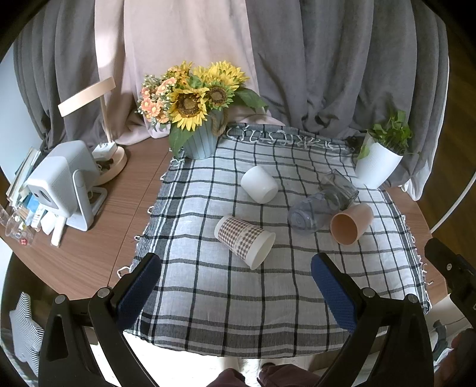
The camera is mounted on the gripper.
- Tell me the width of the white cup near column 258, row 183 in the real world.
- 0.082 m
- Tell me how far it is between the white cup near column 258, row 183 and the checked cloth near column 208, row 304.
- 0.256 m
